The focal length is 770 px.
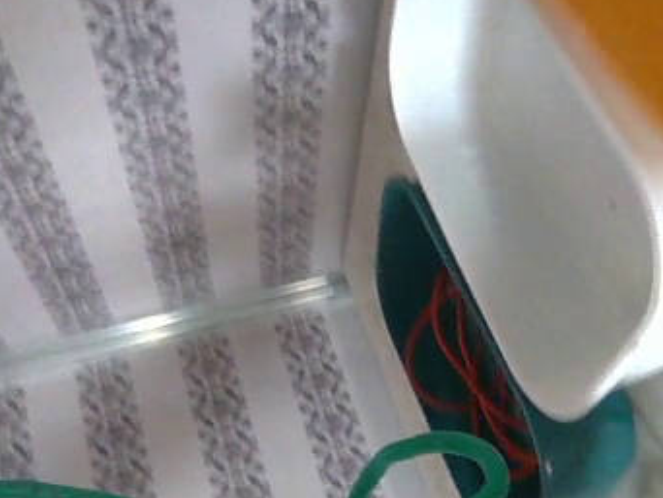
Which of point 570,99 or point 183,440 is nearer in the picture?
point 570,99

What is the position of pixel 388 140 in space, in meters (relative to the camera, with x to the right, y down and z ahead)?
(0.052, -0.099, 0.712)

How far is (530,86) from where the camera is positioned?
0.43m

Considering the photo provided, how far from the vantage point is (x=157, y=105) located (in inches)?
27.69

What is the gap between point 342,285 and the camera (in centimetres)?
105.0

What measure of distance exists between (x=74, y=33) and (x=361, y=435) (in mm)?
589

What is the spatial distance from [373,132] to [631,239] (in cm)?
40.8

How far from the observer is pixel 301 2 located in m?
0.65

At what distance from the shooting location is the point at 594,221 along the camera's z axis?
40.1 cm

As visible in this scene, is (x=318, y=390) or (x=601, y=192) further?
(x=318, y=390)

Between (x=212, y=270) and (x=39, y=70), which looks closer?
(x=39, y=70)

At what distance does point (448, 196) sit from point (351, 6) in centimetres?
29.4

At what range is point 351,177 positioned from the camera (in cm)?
88.3

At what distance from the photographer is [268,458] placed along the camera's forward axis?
0.94 meters

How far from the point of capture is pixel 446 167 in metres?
0.46

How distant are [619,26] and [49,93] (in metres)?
0.52

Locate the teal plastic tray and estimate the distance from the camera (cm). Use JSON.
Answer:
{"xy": [578, 450], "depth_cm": 38.3}

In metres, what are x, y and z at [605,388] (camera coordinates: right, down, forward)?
(0.112, 0.057, 0.310)
